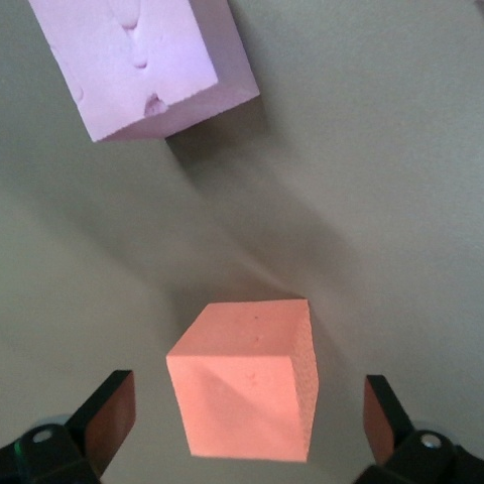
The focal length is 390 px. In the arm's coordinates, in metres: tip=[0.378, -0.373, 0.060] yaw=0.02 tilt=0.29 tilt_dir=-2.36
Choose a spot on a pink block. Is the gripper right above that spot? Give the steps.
Pink block: pixel (243, 363)
Going straight down, the gripper lands at: (254, 383)
Gap right in the picture ≈ -0.005 m
Gap up in the picture ≈ 0.009 m
Picture right, in the arm's axes = (cos(yaw), sin(yaw)) = (cos(0.02), sin(0.02)) = (1.000, 0.020)
Picture up, in the arm's axes = (-sin(yaw), cos(yaw)) = (-0.020, 1.000)
Move = gap right × picture right + gap up × picture up = -0.005 × (1.000, 0.020) + 0.009 × (-0.020, 1.000) = (-0.005, 0.009) m
Target = tip + move = (0.378, -0.373) + (-0.005, 0.009) = (0.373, -0.364) m
Distance to move = √((-0.005)² + 0.009²) = 0.010 m
Lined up (within 0.02 m)? 0.010 < 0.02, so yes
